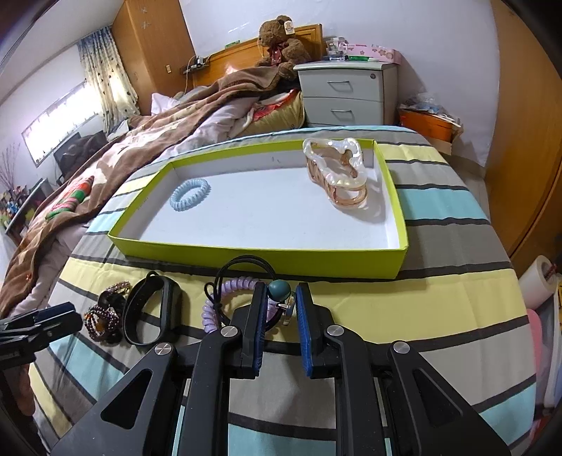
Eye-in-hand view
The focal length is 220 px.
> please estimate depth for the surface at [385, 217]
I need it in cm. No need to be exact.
Around 16 cm
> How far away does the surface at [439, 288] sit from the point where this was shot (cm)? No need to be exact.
Around 12 cm
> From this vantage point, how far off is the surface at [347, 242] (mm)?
Around 159 mm
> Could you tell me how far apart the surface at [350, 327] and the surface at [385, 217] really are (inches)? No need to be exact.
Around 4 in
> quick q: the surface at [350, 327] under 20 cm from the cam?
Yes
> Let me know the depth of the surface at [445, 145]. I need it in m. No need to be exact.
Around 0.75 m
